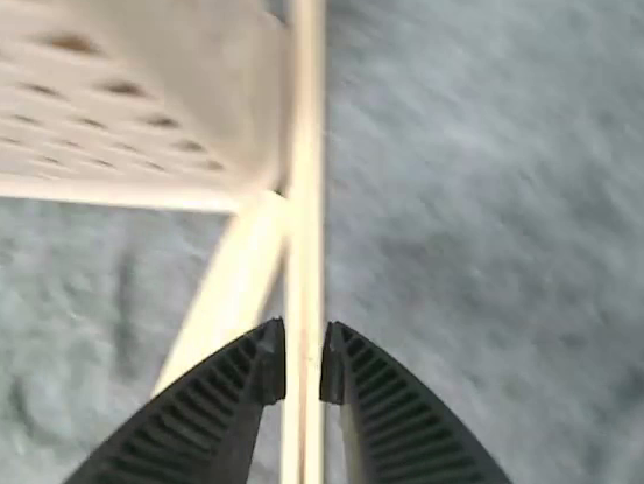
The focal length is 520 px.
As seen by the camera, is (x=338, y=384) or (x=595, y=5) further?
(x=595, y=5)

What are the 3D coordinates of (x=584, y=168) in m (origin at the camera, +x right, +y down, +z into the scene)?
(0.086, -0.024, 0.174)

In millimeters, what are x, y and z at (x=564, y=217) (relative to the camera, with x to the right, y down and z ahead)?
(79, -8, 172)

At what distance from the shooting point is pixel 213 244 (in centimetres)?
18.5

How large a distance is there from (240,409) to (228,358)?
0.016 metres

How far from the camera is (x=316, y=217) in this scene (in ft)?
0.587

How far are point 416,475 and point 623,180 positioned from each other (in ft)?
0.440

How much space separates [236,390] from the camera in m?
0.104

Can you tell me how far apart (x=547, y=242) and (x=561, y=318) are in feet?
0.082

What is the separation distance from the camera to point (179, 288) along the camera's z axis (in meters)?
0.185

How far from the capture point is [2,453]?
0.184 metres

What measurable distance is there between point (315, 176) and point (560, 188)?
0.082 meters

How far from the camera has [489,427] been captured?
166mm

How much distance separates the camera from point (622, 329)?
0.165 m

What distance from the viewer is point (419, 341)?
0.173m

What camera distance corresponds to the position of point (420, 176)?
18.0 centimetres

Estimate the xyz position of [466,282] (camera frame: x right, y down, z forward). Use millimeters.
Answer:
(48, 14, 173)

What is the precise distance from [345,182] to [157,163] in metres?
0.062

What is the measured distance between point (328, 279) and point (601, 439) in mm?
99

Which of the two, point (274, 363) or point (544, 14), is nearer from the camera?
point (274, 363)

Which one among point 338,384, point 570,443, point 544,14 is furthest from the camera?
point 544,14

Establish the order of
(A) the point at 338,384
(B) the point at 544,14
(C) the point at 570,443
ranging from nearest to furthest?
(A) the point at 338,384
(C) the point at 570,443
(B) the point at 544,14

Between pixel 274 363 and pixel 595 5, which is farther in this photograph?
pixel 595 5
